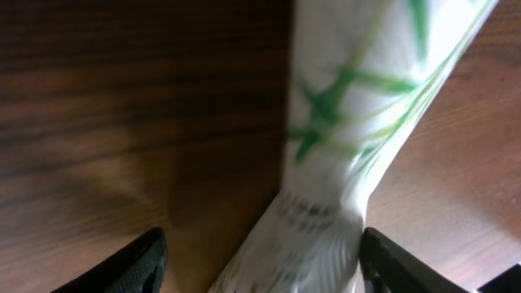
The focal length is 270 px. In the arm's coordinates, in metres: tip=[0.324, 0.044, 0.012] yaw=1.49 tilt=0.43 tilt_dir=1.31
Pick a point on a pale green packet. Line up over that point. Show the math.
Pale green packet: pixel (378, 48)
Where the gripper would land: (238, 207)
Error right in the image ≈ 0.048 m
Error up in the image ≈ 0.062 m
Image right, in the arm's axes = (cos(yaw), sin(yaw)) = (cos(1.49), sin(1.49)) = (0.081, 0.997)
Image up, in the arm's axes = (-sin(yaw), cos(yaw)) = (-0.997, 0.081)
Move = error right * image right + error up * image up = 0.048 * (0.081, 0.997) + 0.062 * (-0.997, 0.081) = (-0.058, 0.053) m
Target = tip + move = (0.324, 0.044) + (-0.058, 0.053) = (0.266, 0.097) m
Distance to move = sqrt((-0.058)^2 + 0.053^2) = 0.079 m
Lined up already (within 0.02 m)? 0.079 >= 0.02, so no
